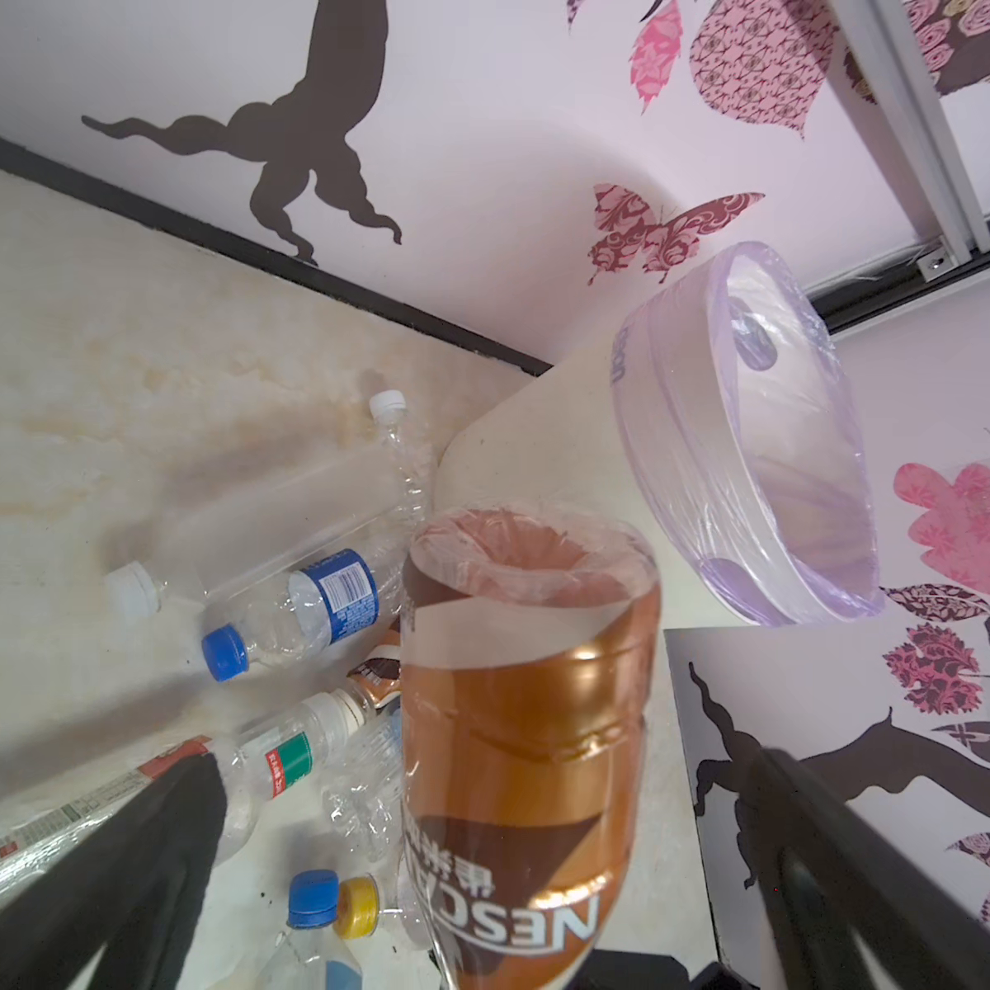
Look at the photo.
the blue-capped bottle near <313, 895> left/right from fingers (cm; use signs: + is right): -10
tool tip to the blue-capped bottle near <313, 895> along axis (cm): 14
